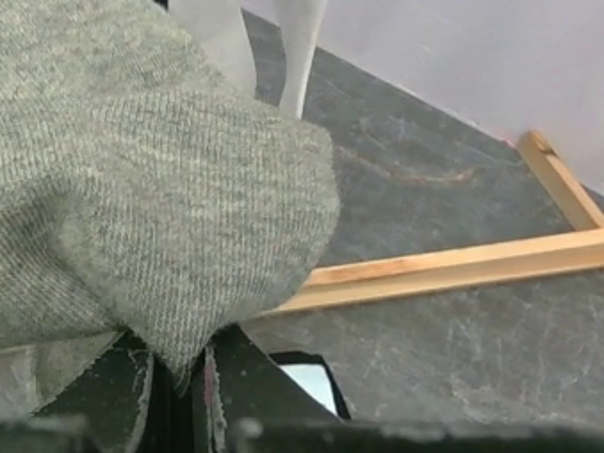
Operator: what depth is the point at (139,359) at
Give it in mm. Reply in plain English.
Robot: Its depth is about 96 mm.
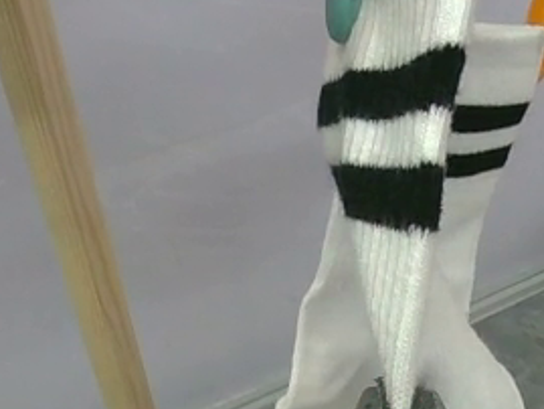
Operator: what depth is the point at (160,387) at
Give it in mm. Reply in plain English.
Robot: Its depth is about 647 mm.
